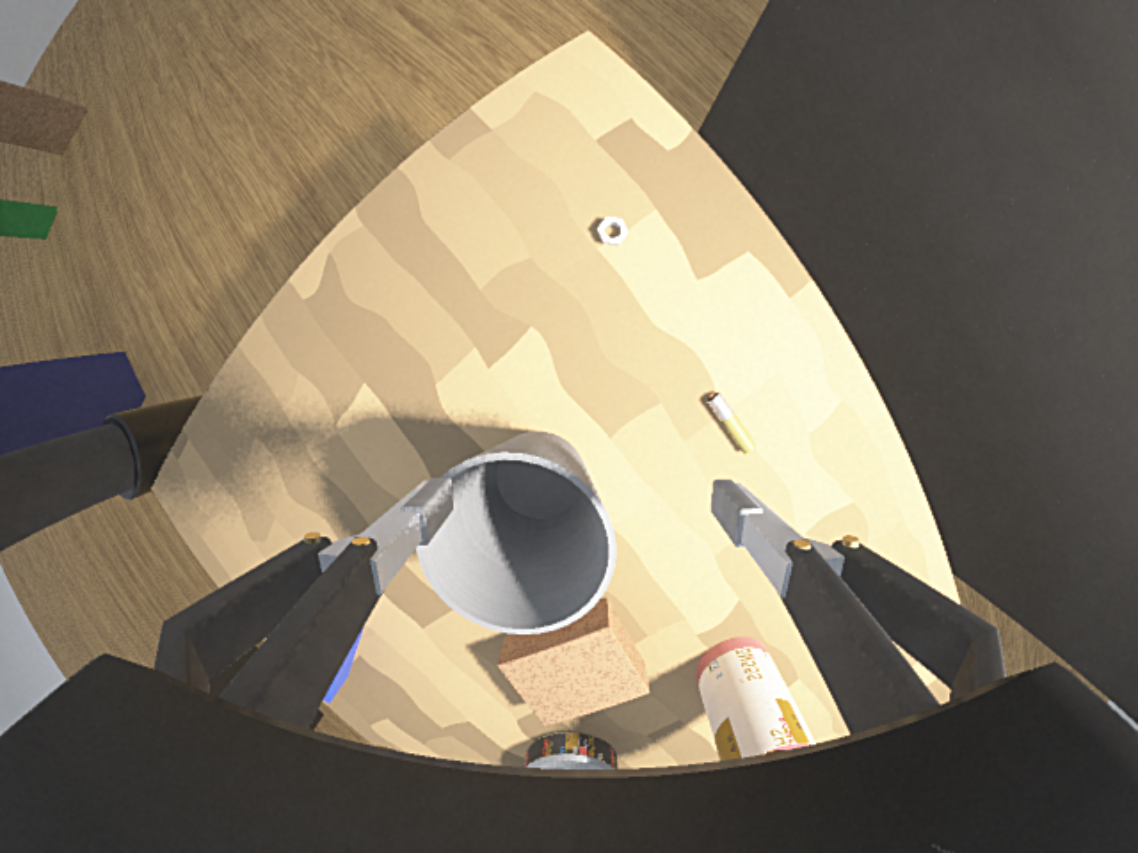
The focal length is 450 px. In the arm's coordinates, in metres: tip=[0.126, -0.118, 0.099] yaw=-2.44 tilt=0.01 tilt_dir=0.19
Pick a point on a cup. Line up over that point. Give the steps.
Cup: at (521, 537)
Where the gripper would land: (584, 428)
Gap right in the picture ~ -0.037 m
Gap up in the picture ~ -0.063 m
Picture right, in the arm's axes = (cos(yaw), sin(yaw)) = (cos(-2.44), sin(-2.44)) = (-0.764, -0.645)
Picture up, in the arm's axes = (-sin(yaw), cos(yaw)) = (0.645, -0.764)
Move = gap right * picture right + gap up * picture up = -0.037 * (-0.764, -0.645) + (-0.063) * (0.645, -0.764) = (-0.012, 0.072) m
Target = tip + move = (0.126, -0.118) + (-0.012, 0.072) = (0.114, -0.046) m
Distance to move = sqrt((-0.012)**2 + 0.072**2) = 0.073 m
Lined up before the move (within 0.02 m)? 0.073 >= 0.02, so no
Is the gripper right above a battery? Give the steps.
Battery: at (731, 422)
Where the gripper would land: (584, 428)
Gap right in the picture ~ 0.093 m
Gap up in the picture ~ 0.008 m
Picture right, in the arm's axes = (cos(yaw), sin(yaw)) = (cos(-2.44), sin(-2.44)) = (-0.764, -0.645)
Picture up, in the arm's axes = (-sin(yaw), cos(yaw)) = (0.645, -0.764)
Move = gap right * picture right + gap up * picture up = 0.093 * (-0.764, -0.645) + 0.008 * (0.645, -0.764) = (-0.066, -0.066) m
Target = tip + move = (0.126, -0.118) + (-0.066, -0.066) = (0.060, -0.184) m
Distance to move = sqrt((-0.066)**2 + (-0.066)**2) = 0.093 m
Lined up (within 0.02 m)? 0.093 >= 0.02, so no
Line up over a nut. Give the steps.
Nut: at (612, 223)
Where the gripper would land: (584, 428)
Gap right in the picture ~ 0.017 m
Gap up in the picture ~ 0.130 m
Picture right, in the arm's axes = (cos(yaw), sin(yaw)) = (cos(-2.44), sin(-2.44)) = (-0.764, -0.645)
Picture up, in the arm's axes = (-sin(yaw), cos(yaw)) = (0.645, -0.764)
Move = gap right * picture right + gap up * picture up = 0.017 * (-0.764, -0.645) + 0.130 * (0.645, -0.764) = (0.071, -0.110) m
Target = tip + move = (0.126, -0.118) + (0.071, -0.110) = (0.197, -0.228) m
Distance to move = sqrt(0.071**2 + (-0.110)**2) = 0.131 m
Lined up before the move (within 0.02 m)? 0.131 >= 0.02, so no
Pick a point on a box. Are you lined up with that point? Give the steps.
Box: at (575, 667)
Where the gripper would land: (584, 428)
Gap right in the picture ~ -0.004 m
Gap up in the picture ~ -0.159 m
Picture right, in the arm's axes = (cos(yaw), sin(yaw)) = (cos(-2.44), sin(-2.44)) = (-0.764, -0.645)
Picture up, in the arm's axes = (-sin(yaw), cos(yaw)) = (0.645, -0.764)
Move = gap right * picture right + gap up * picture up = -0.004 * (-0.764, -0.645) + (-0.159) * (0.645, -0.764) = (-0.099, 0.124) m
Target = tip + move = (0.126, -0.118) + (-0.099, 0.124) = (0.027, 0.006) m
Distance to move = sqrt((-0.099)**2 + 0.124**2) = 0.159 m
Lined up (within 0.02 m)? 0.159 >= 0.02, so no
